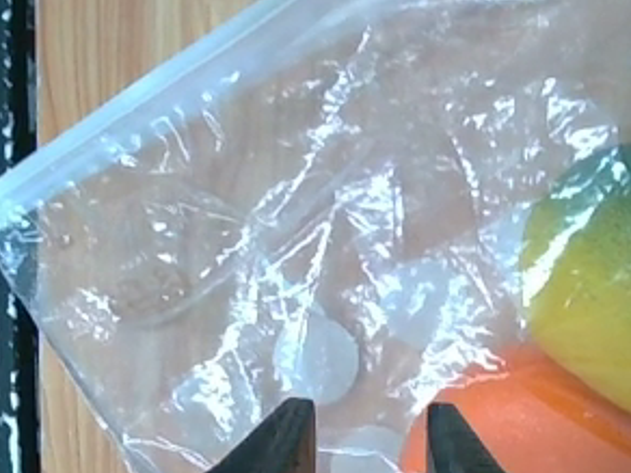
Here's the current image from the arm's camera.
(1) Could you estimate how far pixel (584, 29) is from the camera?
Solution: 0.25 m
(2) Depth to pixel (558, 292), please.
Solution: 0.18 m
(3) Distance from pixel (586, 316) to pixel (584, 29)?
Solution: 0.11 m
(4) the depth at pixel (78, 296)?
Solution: 0.33 m
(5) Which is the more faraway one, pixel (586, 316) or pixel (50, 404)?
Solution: pixel (50, 404)
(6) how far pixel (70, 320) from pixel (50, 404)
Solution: 0.04 m
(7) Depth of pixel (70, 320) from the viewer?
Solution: 0.34 m
